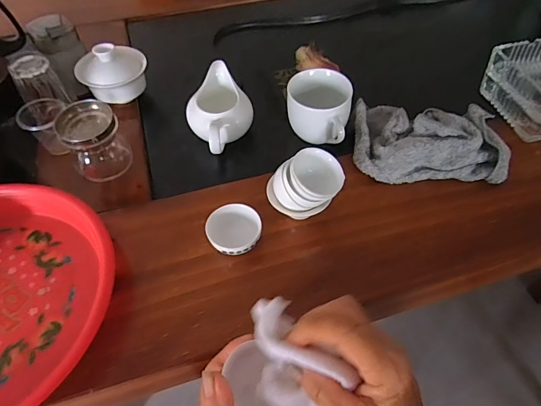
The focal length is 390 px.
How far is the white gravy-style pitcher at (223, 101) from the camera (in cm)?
47.7
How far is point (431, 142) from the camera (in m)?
0.439
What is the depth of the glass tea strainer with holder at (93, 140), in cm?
43.7
